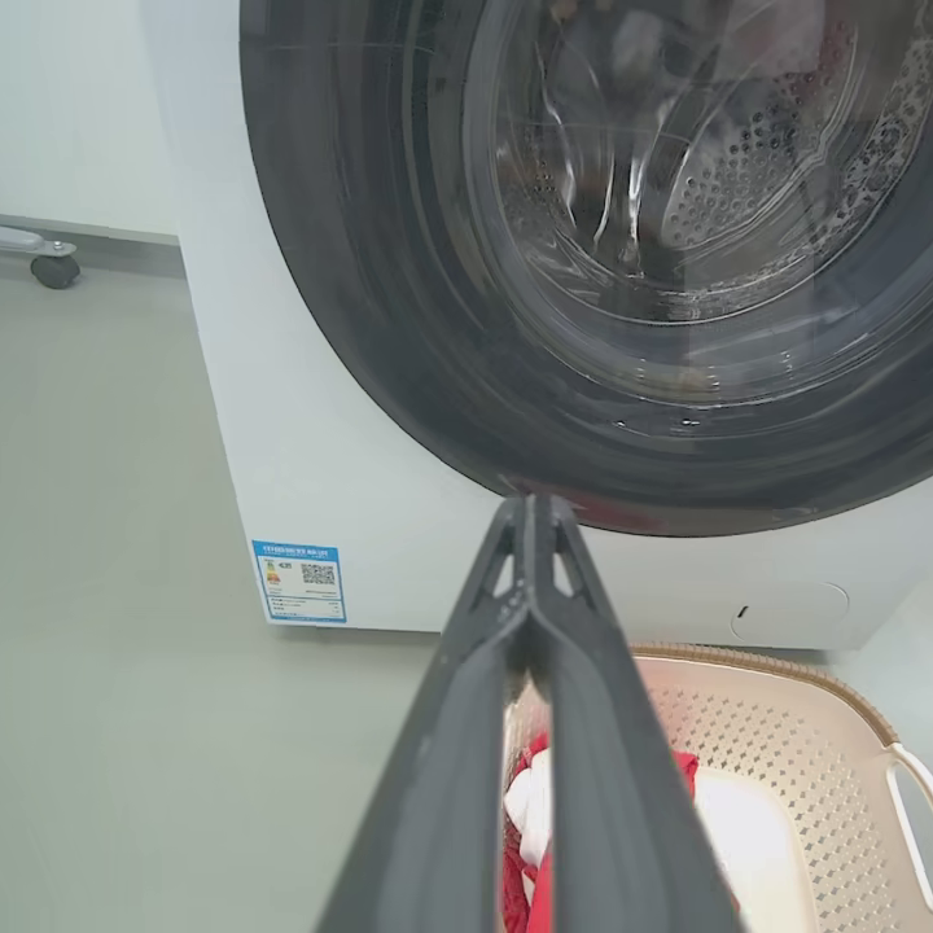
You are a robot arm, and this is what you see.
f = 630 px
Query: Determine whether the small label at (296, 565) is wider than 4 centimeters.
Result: Yep.
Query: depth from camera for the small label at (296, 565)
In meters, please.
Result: 0.541 meters.
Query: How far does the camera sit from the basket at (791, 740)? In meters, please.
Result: 0.523 meters.
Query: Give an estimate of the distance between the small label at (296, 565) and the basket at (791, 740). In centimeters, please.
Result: 44.4 centimeters.
